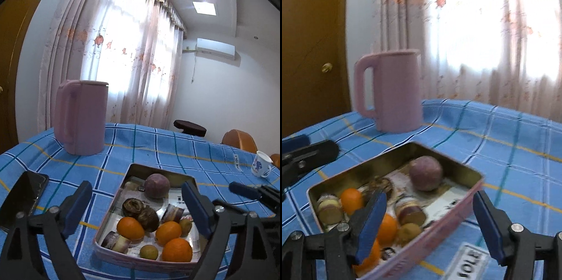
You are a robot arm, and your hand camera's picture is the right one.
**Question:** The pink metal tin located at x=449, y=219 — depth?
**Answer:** About 167 millimetres.

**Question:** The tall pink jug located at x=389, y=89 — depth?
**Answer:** About 396 millimetres.

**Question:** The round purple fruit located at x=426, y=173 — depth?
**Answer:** About 229 millimetres.

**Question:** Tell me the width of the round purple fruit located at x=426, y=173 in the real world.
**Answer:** About 48 millimetres.

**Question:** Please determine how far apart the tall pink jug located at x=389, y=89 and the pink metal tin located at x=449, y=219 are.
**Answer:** About 338 millimetres.

